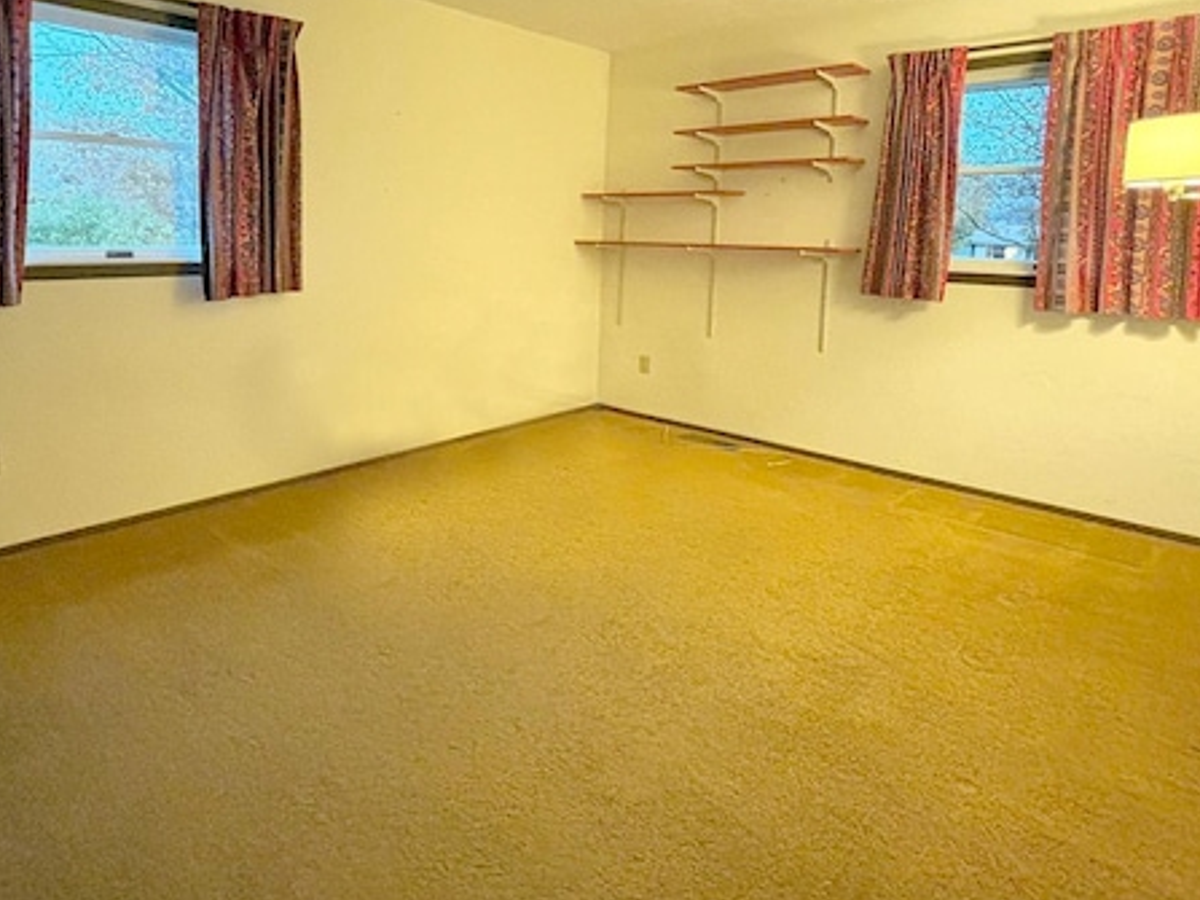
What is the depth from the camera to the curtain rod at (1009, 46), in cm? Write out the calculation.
Opposite edges: (967, 50), (1052, 44)
True size across the view ≈ 36.7 cm
Apparent size = √((1052 - 967)² + (50 - 44)²) = 85 px
Focal length ≈ 910 px
Distance from the camera = focal length · true size / apparent size = 910 · 36.7 / 85 = 392.9 cm
